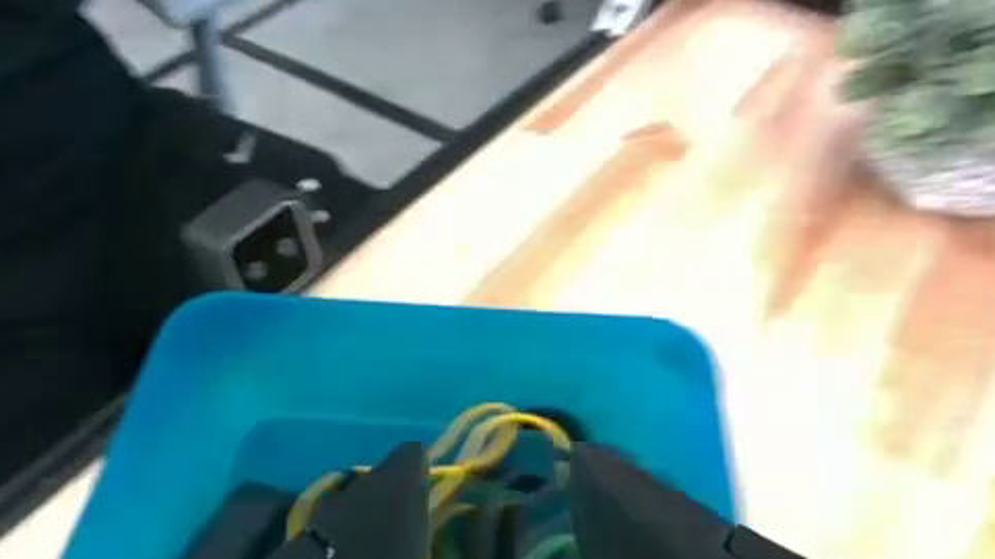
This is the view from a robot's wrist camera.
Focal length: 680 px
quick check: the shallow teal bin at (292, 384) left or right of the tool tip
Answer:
Left.
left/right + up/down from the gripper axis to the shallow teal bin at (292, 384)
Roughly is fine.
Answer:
0.07 metres left, 0.05 metres down.
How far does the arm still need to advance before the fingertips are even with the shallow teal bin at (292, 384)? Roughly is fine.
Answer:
0.15 metres.
